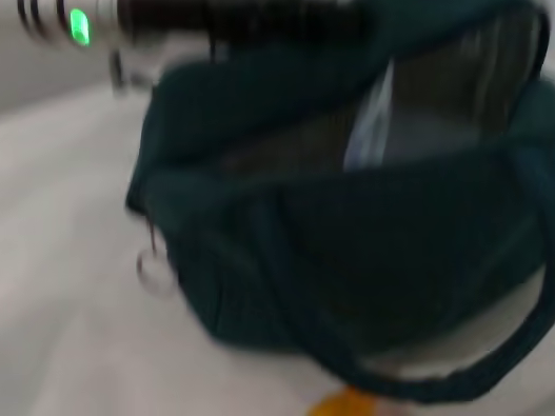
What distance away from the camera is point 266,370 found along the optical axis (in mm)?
374

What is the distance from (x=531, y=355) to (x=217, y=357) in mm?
180

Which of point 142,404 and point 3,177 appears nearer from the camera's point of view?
point 142,404

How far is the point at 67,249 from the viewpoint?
0.500m

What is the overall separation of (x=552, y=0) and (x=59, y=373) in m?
0.505

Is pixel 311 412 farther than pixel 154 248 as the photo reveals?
No

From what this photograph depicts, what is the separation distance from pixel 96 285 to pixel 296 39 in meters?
0.243

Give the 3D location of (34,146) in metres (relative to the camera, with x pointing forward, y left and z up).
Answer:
(0.630, 0.236, 0.060)

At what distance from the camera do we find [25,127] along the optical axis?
0.665 meters

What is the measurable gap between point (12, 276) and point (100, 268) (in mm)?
68

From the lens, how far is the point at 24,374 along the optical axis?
1.328ft

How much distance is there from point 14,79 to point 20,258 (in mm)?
1021

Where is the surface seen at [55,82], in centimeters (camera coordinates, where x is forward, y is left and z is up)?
(143.7, 49.3, 27.9)

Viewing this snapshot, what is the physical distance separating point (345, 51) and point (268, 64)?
3.9 cm

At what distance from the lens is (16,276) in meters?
0.485

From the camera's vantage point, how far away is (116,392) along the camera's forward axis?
0.381 meters

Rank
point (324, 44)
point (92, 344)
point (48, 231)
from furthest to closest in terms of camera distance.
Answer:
point (48, 231), point (92, 344), point (324, 44)

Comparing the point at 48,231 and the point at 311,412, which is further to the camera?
the point at 48,231

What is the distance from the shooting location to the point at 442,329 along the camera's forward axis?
35.8 centimetres

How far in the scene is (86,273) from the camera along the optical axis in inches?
18.66

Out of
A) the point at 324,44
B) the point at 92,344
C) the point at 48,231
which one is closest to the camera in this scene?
the point at 324,44

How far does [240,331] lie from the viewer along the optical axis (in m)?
0.370

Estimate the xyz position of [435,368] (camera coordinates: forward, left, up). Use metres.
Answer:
(0.356, -0.088, -0.089)
